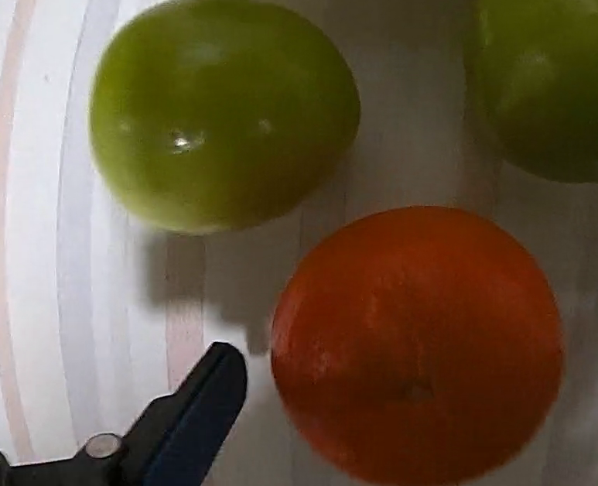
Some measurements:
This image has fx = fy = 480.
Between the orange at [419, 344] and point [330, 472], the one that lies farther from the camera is point [330, 472].
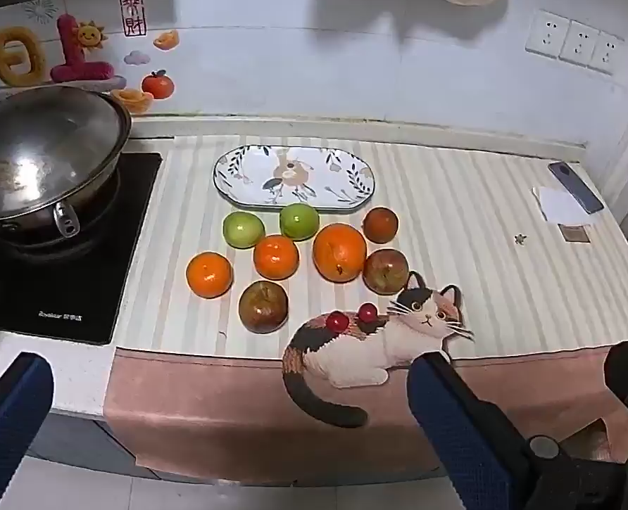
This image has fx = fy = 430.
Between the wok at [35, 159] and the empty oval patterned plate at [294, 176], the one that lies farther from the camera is the empty oval patterned plate.
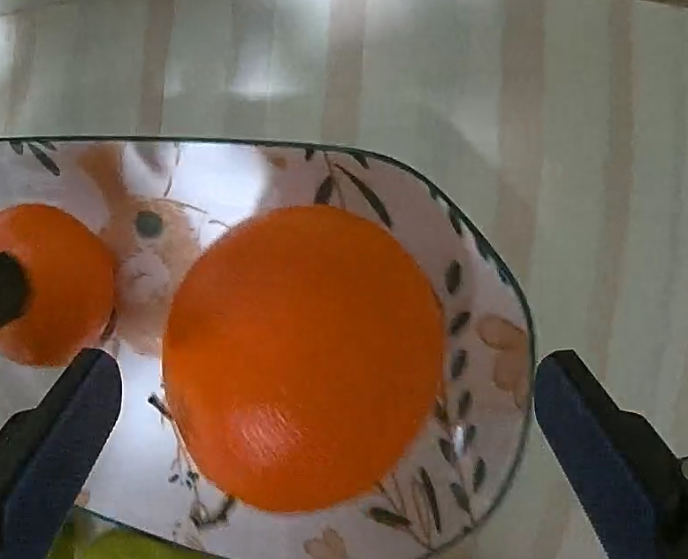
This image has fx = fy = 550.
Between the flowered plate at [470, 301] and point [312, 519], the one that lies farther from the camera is point [312, 519].
